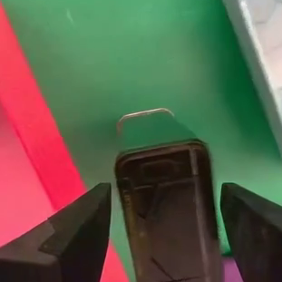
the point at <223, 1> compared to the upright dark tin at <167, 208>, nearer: The upright dark tin at <167, 208>
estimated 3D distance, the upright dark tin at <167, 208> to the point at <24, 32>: 11.8 cm
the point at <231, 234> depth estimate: 9.5 cm
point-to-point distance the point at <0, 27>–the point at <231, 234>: 14.4 cm
